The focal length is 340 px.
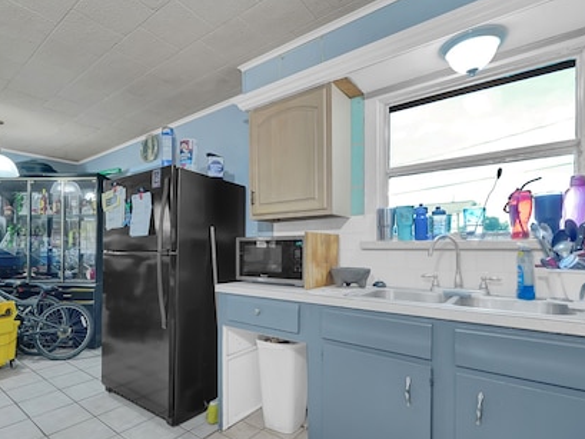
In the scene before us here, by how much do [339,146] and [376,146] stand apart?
27 centimetres

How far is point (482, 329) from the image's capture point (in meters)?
1.34

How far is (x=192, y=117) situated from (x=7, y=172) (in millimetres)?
1908

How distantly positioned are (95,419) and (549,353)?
239 cm

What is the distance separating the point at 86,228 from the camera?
3849mm

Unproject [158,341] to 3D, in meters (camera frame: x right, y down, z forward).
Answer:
(-0.88, 0.79, 2.06)

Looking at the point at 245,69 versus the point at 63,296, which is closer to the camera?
the point at 245,69

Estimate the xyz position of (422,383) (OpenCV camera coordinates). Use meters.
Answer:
(0.50, 0.66, 1.42)

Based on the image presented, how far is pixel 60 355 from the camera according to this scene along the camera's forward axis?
9.94 feet

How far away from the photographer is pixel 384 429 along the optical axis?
4.89 feet

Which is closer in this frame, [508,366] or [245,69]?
[508,366]

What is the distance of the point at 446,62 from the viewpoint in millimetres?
2023

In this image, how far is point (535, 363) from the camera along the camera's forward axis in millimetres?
1251

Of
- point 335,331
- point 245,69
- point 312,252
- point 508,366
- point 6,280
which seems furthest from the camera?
point 6,280

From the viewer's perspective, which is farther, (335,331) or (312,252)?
(312,252)

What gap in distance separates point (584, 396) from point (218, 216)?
6.45ft

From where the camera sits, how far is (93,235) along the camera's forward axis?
3.74 m

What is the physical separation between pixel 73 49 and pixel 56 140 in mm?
2257

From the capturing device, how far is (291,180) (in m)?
2.20

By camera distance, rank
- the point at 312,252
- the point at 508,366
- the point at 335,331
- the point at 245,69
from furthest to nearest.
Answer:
the point at 245,69
the point at 312,252
the point at 335,331
the point at 508,366

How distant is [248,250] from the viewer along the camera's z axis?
2223 millimetres

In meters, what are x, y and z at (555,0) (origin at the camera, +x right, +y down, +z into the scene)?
(1.00, -0.84, 1.61)

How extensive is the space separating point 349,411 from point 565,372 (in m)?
0.80
